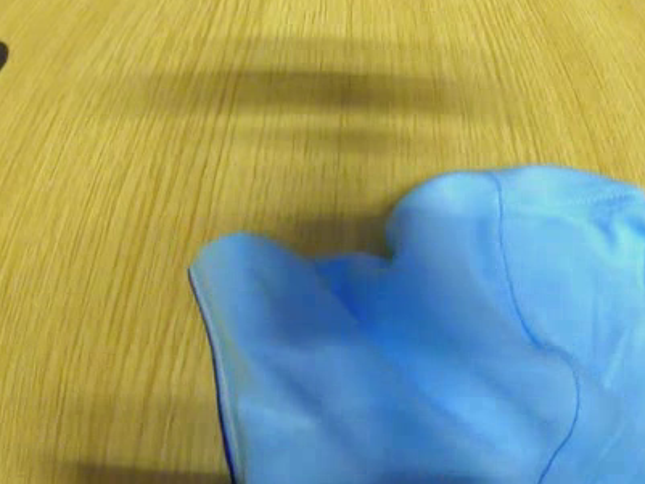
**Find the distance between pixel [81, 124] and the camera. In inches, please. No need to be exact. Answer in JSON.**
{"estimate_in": 8}

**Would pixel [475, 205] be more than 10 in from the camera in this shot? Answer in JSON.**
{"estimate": false}

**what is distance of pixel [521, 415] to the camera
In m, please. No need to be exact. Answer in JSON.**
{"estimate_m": 0.14}

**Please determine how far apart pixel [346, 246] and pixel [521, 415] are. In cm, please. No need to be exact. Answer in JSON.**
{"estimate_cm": 8}

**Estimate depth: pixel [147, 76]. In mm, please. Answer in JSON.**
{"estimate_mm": 208}

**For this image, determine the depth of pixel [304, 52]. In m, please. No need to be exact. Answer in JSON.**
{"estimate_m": 0.21}

